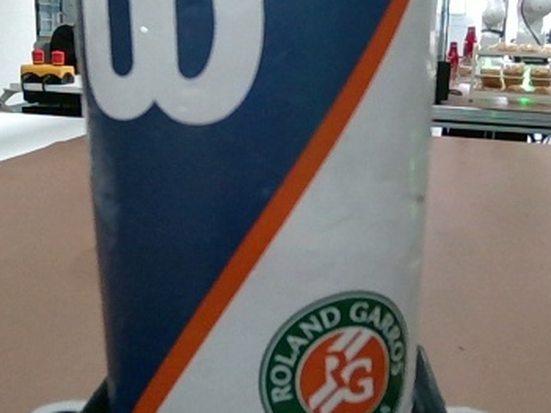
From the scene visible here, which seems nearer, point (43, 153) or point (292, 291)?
point (292, 291)

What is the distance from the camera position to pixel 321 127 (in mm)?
93

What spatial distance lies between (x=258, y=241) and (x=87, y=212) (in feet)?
1.762

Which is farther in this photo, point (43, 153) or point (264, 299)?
point (43, 153)

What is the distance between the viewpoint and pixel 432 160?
2.958ft

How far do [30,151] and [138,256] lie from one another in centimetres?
83.7

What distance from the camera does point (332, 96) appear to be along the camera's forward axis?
0.092m

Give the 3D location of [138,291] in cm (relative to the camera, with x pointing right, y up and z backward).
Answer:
(-2.3, -1.4, -10.6)

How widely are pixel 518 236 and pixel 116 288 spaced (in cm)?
52.4

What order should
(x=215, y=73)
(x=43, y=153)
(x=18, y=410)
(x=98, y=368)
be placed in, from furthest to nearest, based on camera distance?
1. (x=43, y=153)
2. (x=98, y=368)
3. (x=18, y=410)
4. (x=215, y=73)

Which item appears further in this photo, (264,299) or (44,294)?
(44,294)

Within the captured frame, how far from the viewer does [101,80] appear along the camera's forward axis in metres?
0.099

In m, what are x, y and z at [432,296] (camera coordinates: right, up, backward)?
(0.111, -0.063, -0.430)

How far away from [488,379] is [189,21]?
11.64 inches

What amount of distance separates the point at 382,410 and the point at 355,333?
0.018 m

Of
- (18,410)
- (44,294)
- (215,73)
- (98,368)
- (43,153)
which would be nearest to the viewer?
(215,73)

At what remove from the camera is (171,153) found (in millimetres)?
95

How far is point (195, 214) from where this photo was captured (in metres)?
0.097

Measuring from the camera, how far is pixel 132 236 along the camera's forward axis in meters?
0.103

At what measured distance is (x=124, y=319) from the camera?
0.360 feet

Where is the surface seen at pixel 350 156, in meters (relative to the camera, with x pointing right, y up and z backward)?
(0.012, 0.008, -0.095)

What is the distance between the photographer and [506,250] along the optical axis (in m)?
0.526

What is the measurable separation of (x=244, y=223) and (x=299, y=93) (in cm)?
2.2
